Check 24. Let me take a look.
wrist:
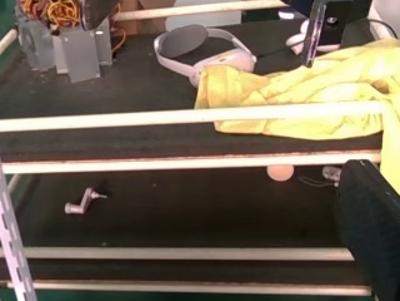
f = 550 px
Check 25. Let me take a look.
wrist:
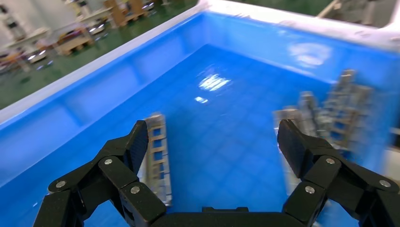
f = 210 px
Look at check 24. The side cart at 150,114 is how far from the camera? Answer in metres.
about 1.24 m
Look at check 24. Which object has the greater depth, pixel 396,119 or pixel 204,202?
pixel 204,202
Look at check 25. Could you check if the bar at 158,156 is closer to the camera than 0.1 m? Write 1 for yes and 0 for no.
0
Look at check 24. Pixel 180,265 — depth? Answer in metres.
about 1.51 m
